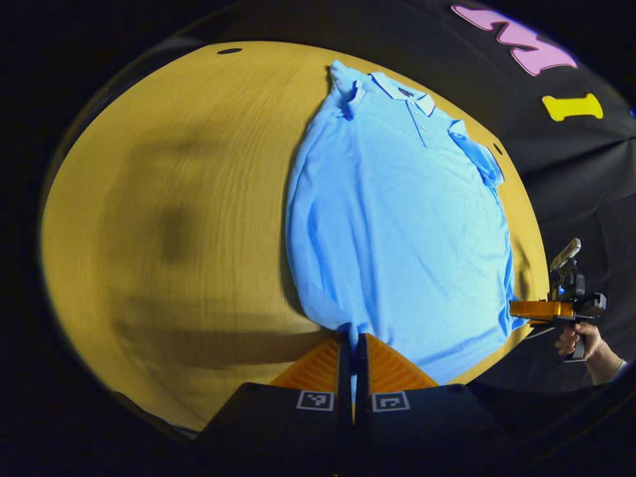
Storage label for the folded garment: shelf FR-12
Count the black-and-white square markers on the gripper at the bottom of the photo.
Two markers
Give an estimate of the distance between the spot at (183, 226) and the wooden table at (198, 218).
About 1.4 cm.
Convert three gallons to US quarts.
12 quarts
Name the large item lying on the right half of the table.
It is a light blue polo shirt with a collar.
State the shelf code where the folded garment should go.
Shelf FR-12
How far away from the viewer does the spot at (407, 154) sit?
About 23.3 cm.
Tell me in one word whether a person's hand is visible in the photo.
Yes
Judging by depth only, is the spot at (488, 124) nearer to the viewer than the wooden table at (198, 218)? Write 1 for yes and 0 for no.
0
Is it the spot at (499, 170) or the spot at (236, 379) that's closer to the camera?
The spot at (236, 379).
